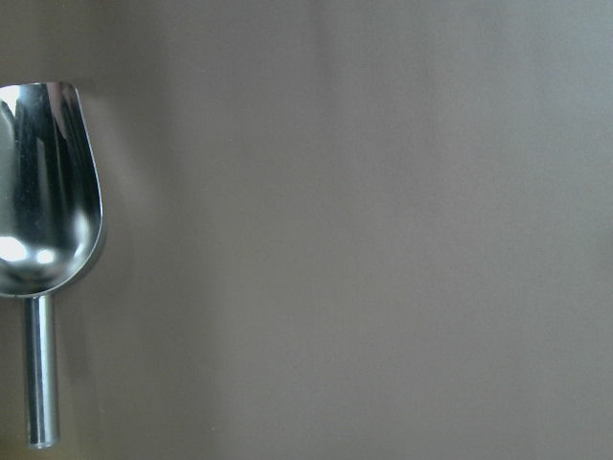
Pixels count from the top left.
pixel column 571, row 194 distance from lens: 0.333 m
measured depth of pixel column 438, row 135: 0.326 m
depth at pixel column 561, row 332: 0.341 m
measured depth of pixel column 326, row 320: 0.335 m
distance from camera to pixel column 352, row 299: 0.334 m
